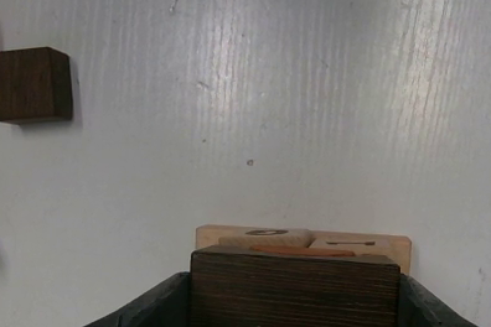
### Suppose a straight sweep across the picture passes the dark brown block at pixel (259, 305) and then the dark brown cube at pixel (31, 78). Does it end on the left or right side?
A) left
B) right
A

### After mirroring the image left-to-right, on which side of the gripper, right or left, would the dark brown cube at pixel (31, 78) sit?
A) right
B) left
A

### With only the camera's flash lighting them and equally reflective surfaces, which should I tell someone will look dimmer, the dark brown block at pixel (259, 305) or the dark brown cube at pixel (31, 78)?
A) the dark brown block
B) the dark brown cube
B

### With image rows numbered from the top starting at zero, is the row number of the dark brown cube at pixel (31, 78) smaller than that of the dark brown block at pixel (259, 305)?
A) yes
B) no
A

